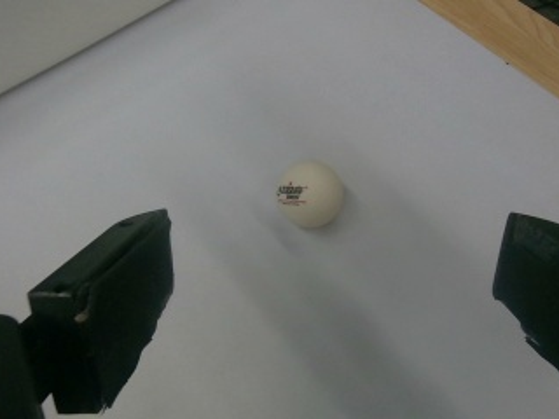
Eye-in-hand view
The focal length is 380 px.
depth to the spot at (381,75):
0.288 m
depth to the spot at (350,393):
0.206 m
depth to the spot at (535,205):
0.247 m
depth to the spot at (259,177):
0.254 m
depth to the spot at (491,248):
0.236 m
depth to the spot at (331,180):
0.212 m
